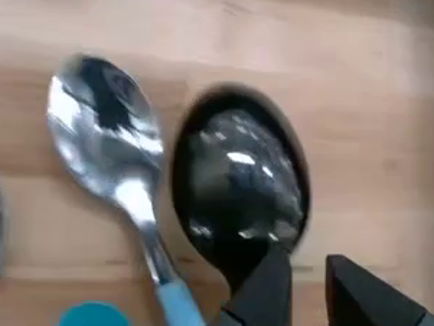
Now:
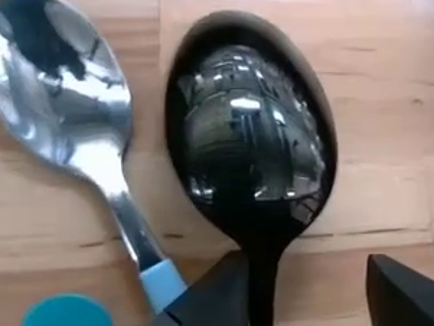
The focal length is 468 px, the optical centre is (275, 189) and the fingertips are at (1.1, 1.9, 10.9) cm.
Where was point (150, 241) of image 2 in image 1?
[166, 263]
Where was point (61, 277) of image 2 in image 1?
[90, 287]
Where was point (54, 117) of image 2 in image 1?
[102, 157]
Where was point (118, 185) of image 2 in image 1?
[148, 215]
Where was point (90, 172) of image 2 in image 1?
[126, 203]
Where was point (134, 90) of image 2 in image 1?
[164, 140]
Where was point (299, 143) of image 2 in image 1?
[282, 194]
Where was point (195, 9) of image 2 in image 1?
[216, 77]
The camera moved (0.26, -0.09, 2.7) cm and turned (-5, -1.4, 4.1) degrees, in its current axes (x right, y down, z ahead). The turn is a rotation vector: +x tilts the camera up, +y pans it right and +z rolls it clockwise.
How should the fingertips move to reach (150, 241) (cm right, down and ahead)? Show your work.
In image 1: (166, 263)
Lens distortion: small
With the camera's turn undone = (166, 263) rotated by (5, 1.4, -4.1) degrees = (183, 228)
Shift in x = 183 − 150 = 33 px
Pixels from centre = 183 − 275 = -92 px
Depth = (focal length × move right − pixels from centre × move ahead) / shift = (468 × 0.26 − (-92) × 2.7) / 33 = (121.68 − (-248.4)) / 33 = 370.08 / 33 = 11.2 cm
Right of the camera = (x − centre x) × depth / focal length = (150 − 275) × 11.2 / 468 = -3.0 cm
Down from the camera = (y − centre y) × depth / focal length = (241 − 189) × 11.2 / 468 = 1.2 cm
From the fingertips = (right, down, depth) − fingertips = (-3.0, 1.2, 11.2) − (1.1, 1.9, 10.9) = (-4.1, -0.7, 0.3) cm
Between the fingers? maybe
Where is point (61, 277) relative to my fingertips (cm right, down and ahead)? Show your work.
In image 1: (90, 287)
Lens distortion: small
With the camera's turn undone = (90, 287) rotated by (5, 1.4, -4.1) degrees = (112, 257)
Shift in x = 112 − 61 = 51 px
Pixels from centre = 112 − 275 = -163 px
Depth = (focal length × move right − pixels from centre × move ahead) / shift = (468 × 0.26 − (-163) × 2.7) / 51 = (121.68 − (-440.1)) / 51 = 561.78 / 51 = 11.0 cm
Right of the camera = (x − centre x) × depth / focal length = (61 − 275) × 11.0 / 468 = -5.0 cm
Down from the camera = (y − centre y) × depth / focal length = (277 − 189) × 11.0 / 468 = 2.1 cm
From the fingertips = (right, down, depth) − fingertips = (-5.0, 2.1, 11.0) − (1.1, 1.9, 10.9) = (-6.1, 0.2, 0.1) cm
Between the fingers? no
